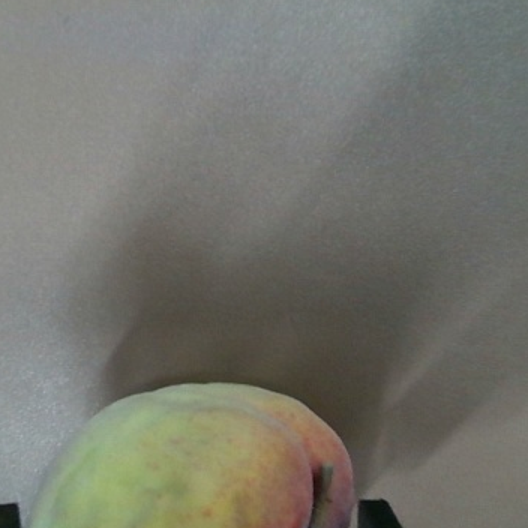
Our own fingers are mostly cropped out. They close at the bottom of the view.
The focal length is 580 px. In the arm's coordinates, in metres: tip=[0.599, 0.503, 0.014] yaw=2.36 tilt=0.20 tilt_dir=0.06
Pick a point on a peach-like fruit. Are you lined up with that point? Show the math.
Peach-like fruit: at (180, 525)
Where the gripper would land: (198, 486)
Gap right in the image ≈ 0.009 m (measured parallel to the ground, though from here the point appears left of the landing spot)
Gap up in the image ≈ 0.034 m (measured parallel to the ground, though from here the point appears below the landing spot)
Image right, in the arm's axes = (cos(yaw), sin(yaw)) = (cos(2.36), sin(2.36)) = (-0.710, 0.704)
Image up, in the arm's axes = (-sin(yaw), cos(yaw)) = (-0.704, -0.710)
Move = gap right * image right + gap up * image up = 0.009 * (-0.710, 0.704) + 0.034 * (-0.704, -0.710) = (-0.030, -0.018) m
New position = tip + move = (0.599, 0.503) + (-0.030, -0.018) = (0.569, 0.485) m
Distance to move = sqrt((-0.030)^2 + (-0.018)^2) = 0.035 m
Lined up (within 0.02 m)? 0.035 >= 0.02, so no
